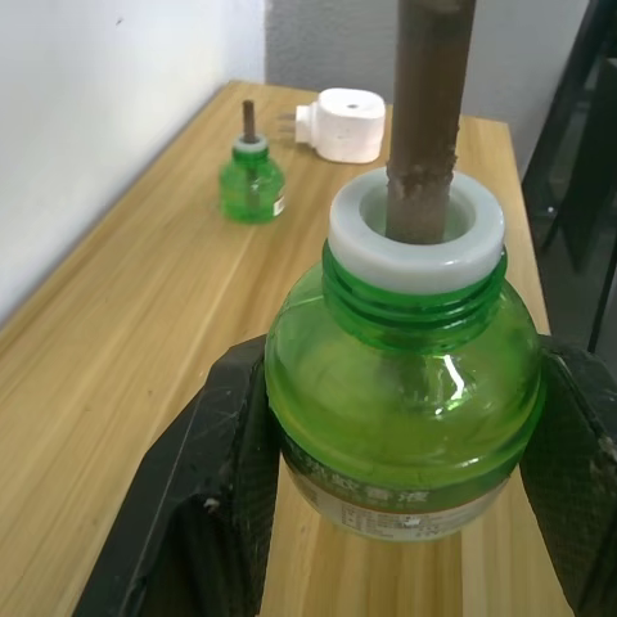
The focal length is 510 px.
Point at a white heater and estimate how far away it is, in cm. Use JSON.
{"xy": [345, 125], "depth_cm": 39.9}
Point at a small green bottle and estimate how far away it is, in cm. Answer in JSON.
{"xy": [402, 384], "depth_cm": 6.6}
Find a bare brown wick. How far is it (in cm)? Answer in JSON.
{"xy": [427, 116], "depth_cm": 5.7}
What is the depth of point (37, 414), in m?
0.22
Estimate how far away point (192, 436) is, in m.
0.06
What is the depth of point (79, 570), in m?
0.17
